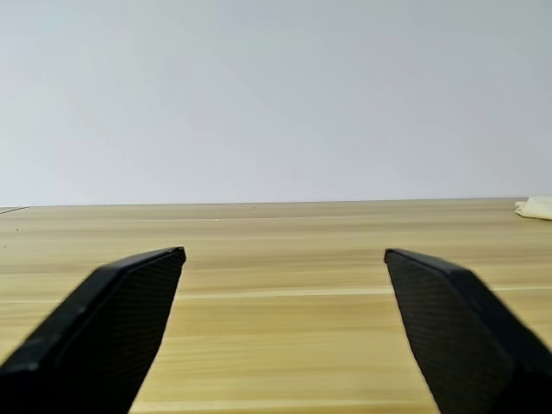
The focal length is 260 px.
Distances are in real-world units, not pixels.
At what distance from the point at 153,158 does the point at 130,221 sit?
0.491 ft

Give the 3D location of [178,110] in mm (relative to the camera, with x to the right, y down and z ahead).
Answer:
(-213, -236, 546)

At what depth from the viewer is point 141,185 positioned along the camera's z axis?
60.7cm

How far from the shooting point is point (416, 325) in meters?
0.081

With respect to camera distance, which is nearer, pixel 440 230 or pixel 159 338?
pixel 159 338

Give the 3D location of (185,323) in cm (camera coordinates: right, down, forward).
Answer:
(-8.6, 9.1, 23.7)

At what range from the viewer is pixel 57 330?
0.167 feet

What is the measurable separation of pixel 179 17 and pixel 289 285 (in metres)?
0.543

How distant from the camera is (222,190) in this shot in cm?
60.5

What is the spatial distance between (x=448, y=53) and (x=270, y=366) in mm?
640

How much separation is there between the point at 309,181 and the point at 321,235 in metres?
0.189

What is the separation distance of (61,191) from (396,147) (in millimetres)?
770

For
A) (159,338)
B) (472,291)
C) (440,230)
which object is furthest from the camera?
(440,230)

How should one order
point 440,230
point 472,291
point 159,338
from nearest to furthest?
point 472,291, point 159,338, point 440,230

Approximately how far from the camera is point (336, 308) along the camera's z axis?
0.846ft

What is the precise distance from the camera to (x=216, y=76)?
0.525 meters

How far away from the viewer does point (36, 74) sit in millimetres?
527

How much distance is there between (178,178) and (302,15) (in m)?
0.411

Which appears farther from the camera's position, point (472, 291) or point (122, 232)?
point (122, 232)

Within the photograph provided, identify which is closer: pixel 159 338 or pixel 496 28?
pixel 159 338

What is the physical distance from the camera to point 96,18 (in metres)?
0.498

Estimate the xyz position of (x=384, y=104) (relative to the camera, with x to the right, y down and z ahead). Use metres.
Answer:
(0.215, -0.245, 0.540)

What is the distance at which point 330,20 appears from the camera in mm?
495
